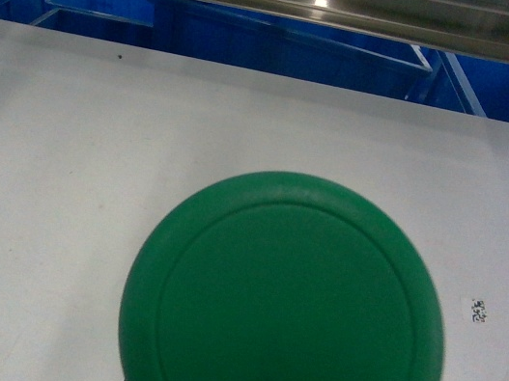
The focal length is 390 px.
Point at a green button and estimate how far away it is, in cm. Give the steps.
Location: (282, 319)
Opposite edges: (120, 312), (440, 312)
Size in the image = 440 - 120 = 320 px
Physical size ≈ 5.8 cm
Distance = focal length * physical size / size in the image = 390 * 5.8 / 320 = 7.1 cm
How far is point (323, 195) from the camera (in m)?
0.070
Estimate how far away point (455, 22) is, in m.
0.319
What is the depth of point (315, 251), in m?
0.068
